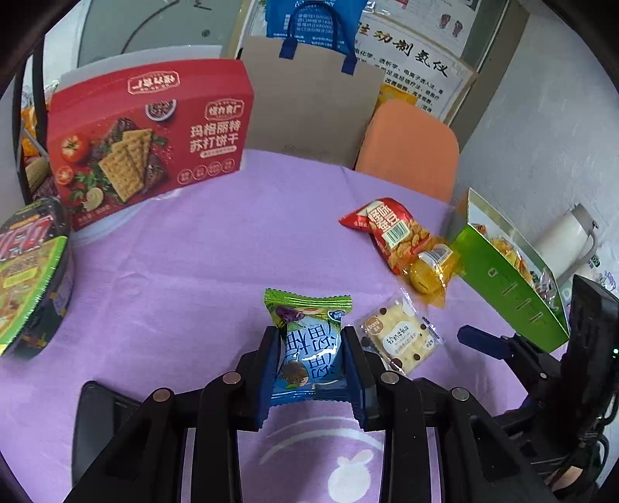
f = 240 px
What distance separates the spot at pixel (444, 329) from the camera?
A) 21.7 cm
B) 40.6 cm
A
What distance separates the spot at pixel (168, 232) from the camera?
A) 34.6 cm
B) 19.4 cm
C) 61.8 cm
B
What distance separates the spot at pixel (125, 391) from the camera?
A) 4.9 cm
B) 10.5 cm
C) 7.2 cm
B
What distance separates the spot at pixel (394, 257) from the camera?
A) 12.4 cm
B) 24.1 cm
B
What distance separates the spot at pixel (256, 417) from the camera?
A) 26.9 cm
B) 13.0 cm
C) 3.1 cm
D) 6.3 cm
D
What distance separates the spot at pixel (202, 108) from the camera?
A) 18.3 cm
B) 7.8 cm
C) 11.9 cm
A
